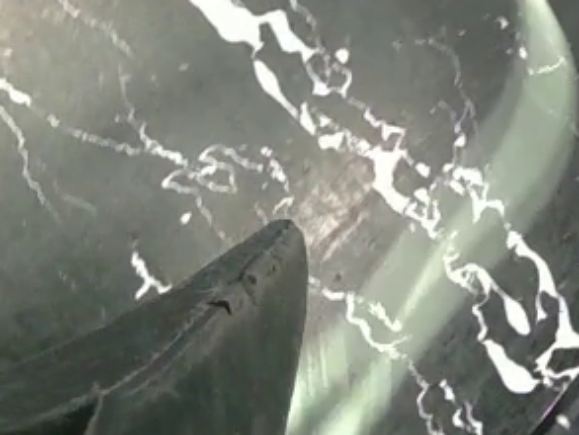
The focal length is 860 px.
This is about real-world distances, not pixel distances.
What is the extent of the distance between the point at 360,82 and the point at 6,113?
0.343ft

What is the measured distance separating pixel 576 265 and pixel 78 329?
17.3cm

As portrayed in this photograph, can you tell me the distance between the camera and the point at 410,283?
11.27 inches

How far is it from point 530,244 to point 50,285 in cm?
15.9

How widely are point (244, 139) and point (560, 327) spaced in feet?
0.444

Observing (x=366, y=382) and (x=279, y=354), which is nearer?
(x=279, y=354)

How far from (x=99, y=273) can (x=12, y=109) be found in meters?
0.050

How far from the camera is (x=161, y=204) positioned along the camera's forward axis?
0.260 meters

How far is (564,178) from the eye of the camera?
310 millimetres

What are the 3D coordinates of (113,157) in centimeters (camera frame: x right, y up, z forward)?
(-4.8, 1.8, 25.6)

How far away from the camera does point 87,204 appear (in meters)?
0.253

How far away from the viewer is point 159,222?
260mm

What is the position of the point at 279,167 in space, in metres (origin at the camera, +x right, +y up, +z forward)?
(-0.002, 0.016, 0.272)

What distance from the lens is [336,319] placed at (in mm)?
277

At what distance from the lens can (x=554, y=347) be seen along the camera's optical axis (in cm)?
30.6

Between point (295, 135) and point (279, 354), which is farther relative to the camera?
point (295, 135)

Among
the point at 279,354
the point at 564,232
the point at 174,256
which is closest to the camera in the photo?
the point at 279,354

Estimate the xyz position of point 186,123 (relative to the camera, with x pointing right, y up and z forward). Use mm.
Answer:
(-29, 28, 263)

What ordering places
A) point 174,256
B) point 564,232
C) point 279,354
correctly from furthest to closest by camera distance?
point 564,232, point 174,256, point 279,354

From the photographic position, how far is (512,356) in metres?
0.300

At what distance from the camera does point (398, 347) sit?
0.284 m

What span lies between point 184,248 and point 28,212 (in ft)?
0.139
